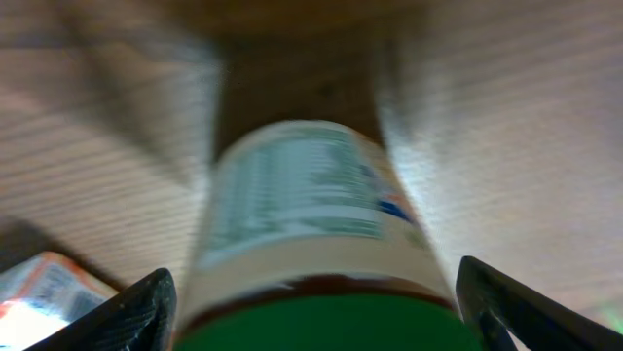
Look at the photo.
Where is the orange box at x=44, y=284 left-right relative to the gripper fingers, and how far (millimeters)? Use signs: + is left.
+98
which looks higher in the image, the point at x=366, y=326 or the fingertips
the fingertips
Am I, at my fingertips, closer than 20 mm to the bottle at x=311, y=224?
no
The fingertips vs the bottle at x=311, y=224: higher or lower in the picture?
lower
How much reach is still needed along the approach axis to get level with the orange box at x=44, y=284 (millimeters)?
16
